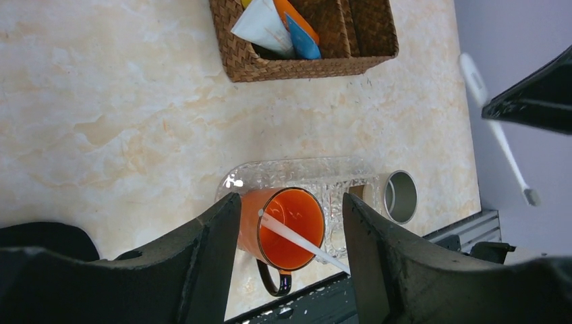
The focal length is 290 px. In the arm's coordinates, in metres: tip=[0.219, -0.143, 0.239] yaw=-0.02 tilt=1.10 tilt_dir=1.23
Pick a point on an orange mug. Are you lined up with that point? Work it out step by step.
Orange mug: at (289, 204)
Spot straight below the gripper: (189, 201)
Gap right in the image ~ 0.115 m
Gap up in the image ~ -0.004 m
Image right, in the arm's axes = (cos(yaw), sin(yaw)) = (cos(-0.02), sin(-0.02)) = (1.000, -0.020)
Image up, in the arm's axes = (-sin(yaw), cos(yaw)) = (0.020, 1.000)
Move = gap right * image right + gap up * image up = 0.115 * (1.000, -0.020) + (-0.004) * (0.020, 1.000) = (0.115, -0.006) m
Target = tip + move = (0.219, -0.143) + (0.115, -0.006) = (0.334, -0.149) m
Distance to move = sqrt(0.115**2 + (-0.006)**2) = 0.115 m
Lined up (within 0.02 m)? 0.115 >= 0.02, so no
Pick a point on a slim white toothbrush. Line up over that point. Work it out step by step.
Slim white toothbrush: at (471, 75)
Spot straight below the gripper: (189, 201)
Gap right in the image ~ 0.232 m
Gap up in the image ~ 0.129 m
Image right, in the arm's axes = (cos(yaw), sin(yaw)) = (cos(-0.02), sin(-0.02)) = (1.000, -0.020)
Image up, in the arm's axes = (-sin(yaw), cos(yaw)) = (0.020, 1.000)
Move = gap right * image right + gap up * image up = 0.232 * (1.000, -0.020) + 0.129 * (0.020, 1.000) = (0.235, 0.124) m
Target = tip + move = (0.219, -0.143) + (0.235, 0.124) = (0.454, -0.019) m
Distance to move = sqrt(0.235**2 + 0.124**2) = 0.266 m
Already lined up (within 0.02 m)? 0.266 >= 0.02, so no
